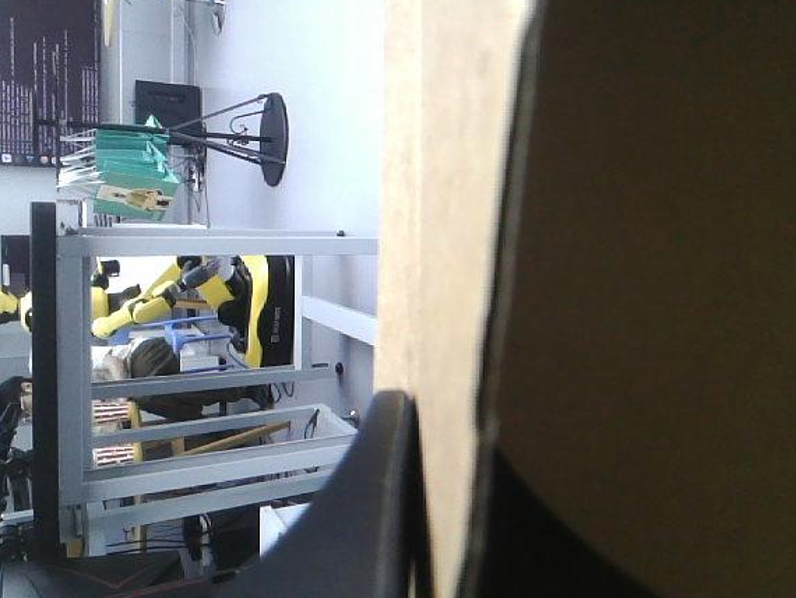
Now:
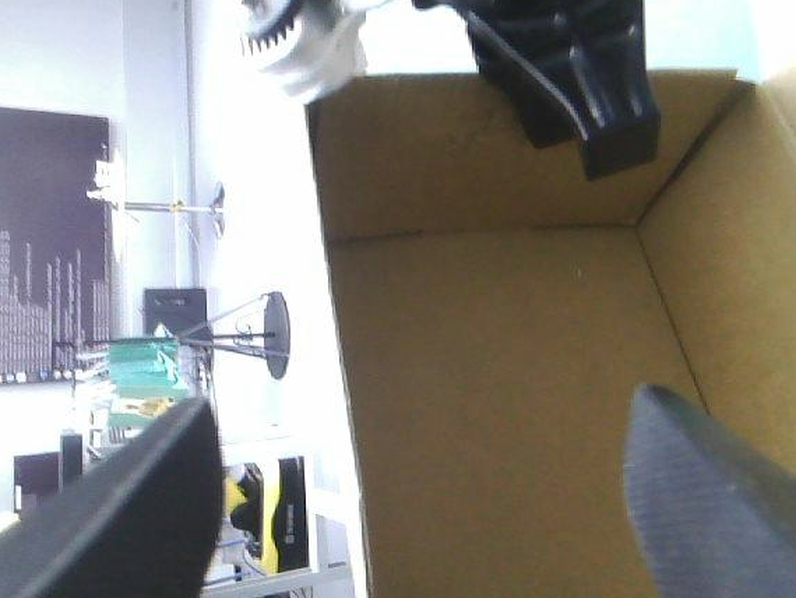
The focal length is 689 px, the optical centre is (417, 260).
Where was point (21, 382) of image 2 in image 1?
[7, 163]
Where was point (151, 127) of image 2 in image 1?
out of view
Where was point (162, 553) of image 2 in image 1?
on the gripper
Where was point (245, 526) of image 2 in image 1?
[231, 322]
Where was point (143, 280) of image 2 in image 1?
[134, 71]
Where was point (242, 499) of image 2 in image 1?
[229, 297]
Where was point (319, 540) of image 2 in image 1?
[304, 341]
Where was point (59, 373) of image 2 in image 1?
[46, 158]
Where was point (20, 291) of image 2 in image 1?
[4, 68]
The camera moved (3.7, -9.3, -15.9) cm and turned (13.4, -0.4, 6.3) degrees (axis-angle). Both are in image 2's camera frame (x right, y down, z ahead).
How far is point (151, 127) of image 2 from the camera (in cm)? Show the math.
Same point in image 1: out of view, so can't triangulate
Depth by eye: about 504.7 cm
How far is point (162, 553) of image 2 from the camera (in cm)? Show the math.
Same point in image 1: it moves with the camera, so can't triangulate
Depth by eye: about 9.7 cm
